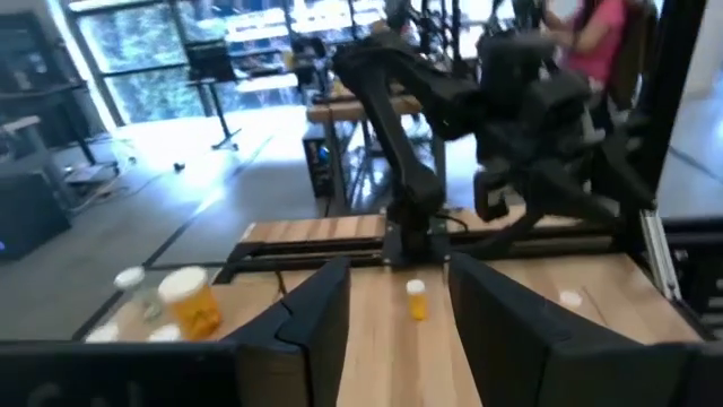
> To center the gripper on the white cap at (x=186, y=280), go left or right?
Left for the white cap at (x=186, y=280).
> How far apart are the jaw tips and the bottle at (x=129, y=278)?
Around 39.2 cm, I'd say.
> Up or down relative to the camera picture to get the arm pointing at the white cap at (x=186, y=280)?
Down, in the image.
> What is the forward (approach-axis) distance from the jaw tips to the white cap at (x=186, y=280)?
Roughly 22.4 cm ahead of the tips.
